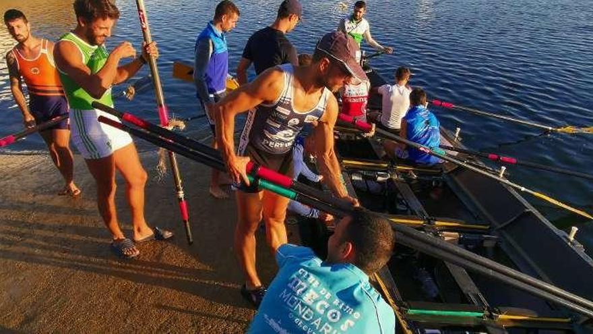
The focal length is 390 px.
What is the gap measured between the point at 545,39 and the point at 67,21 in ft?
95.6

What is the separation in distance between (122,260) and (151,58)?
2274 millimetres

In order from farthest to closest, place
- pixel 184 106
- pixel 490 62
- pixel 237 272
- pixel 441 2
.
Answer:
1. pixel 441 2
2. pixel 490 62
3. pixel 184 106
4. pixel 237 272

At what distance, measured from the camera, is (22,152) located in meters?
7.78

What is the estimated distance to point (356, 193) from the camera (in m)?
6.40

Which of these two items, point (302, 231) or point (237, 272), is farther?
point (302, 231)

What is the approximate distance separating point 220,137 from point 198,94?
2556mm

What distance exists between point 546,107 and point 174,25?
20.4 metres

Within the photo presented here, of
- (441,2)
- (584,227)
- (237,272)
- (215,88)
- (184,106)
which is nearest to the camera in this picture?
(237,272)

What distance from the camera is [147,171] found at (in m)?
6.44

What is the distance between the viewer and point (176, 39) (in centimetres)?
2081

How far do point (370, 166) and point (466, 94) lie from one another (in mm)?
9194

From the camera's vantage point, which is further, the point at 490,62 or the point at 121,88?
the point at 490,62

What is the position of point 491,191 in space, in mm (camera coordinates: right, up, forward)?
(2986, -382, 5938)

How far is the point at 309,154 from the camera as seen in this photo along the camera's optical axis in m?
6.36

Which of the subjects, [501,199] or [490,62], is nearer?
[501,199]

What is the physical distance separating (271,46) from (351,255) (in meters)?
3.70

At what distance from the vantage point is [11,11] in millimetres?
4867

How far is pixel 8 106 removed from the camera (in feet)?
43.7

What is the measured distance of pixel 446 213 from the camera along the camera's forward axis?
6.14 meters

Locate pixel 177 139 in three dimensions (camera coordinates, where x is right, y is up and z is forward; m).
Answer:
(-0.95, 0.22, 3.09)

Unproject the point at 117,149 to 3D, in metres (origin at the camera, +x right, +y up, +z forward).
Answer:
(-1.80, 0.18, 3.91)

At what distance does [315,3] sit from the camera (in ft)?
106
